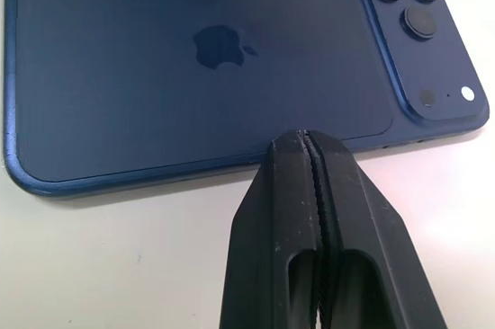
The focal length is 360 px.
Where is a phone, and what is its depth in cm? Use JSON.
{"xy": [203, 65], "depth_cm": 10.4}
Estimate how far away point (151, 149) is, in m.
0.092
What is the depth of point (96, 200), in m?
0.094
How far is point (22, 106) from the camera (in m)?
0.088
